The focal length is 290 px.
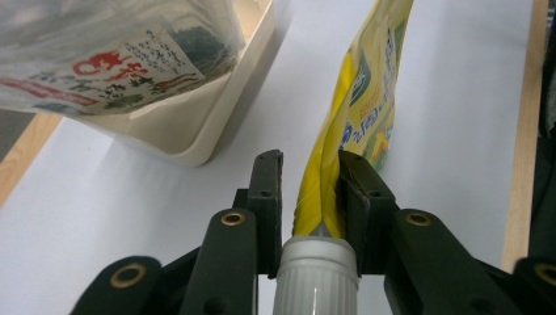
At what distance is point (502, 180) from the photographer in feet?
0.838

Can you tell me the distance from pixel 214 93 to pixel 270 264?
28.4cm

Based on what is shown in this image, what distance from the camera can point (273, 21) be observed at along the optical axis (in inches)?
13.34

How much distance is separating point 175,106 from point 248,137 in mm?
99

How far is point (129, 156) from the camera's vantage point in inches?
12.71

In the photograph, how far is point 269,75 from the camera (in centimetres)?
33.4

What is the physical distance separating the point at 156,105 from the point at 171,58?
6.42 inches

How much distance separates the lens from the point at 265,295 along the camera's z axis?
9.88 inches

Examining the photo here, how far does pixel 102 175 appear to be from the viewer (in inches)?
12.59

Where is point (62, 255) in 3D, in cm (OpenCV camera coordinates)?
(-22.4, 10.1, 29.3)

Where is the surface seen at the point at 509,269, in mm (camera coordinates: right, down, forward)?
(188, 91, 230)

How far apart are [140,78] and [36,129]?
295mm

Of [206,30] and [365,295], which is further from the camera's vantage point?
[365,295]

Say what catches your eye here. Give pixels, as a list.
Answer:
- white ribbed screw cap (316, 272)

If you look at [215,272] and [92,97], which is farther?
[92,97]

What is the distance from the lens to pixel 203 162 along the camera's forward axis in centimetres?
29.8

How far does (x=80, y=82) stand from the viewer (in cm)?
17.4
